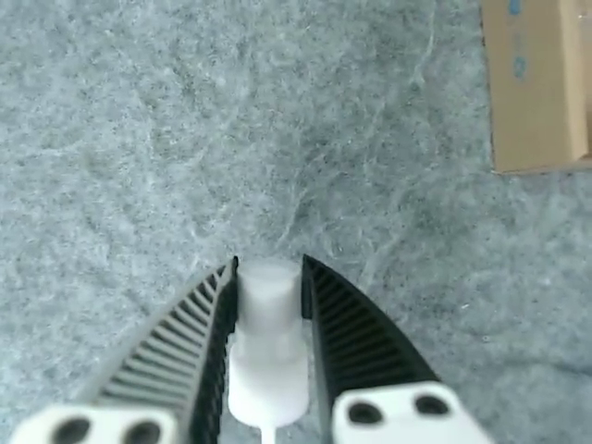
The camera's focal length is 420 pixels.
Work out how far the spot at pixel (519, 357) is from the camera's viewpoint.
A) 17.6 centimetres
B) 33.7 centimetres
A
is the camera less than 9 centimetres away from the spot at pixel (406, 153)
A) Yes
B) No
B
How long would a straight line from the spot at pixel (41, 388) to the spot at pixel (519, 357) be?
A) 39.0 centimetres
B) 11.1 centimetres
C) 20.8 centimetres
C
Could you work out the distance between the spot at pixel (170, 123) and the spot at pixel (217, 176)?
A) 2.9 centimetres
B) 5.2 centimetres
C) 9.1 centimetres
A
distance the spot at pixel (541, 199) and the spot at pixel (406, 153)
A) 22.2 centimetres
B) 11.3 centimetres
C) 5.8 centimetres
C
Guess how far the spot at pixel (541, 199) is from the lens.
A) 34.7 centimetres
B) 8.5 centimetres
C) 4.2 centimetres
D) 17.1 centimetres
D
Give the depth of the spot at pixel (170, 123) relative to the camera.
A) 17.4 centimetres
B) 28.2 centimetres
A
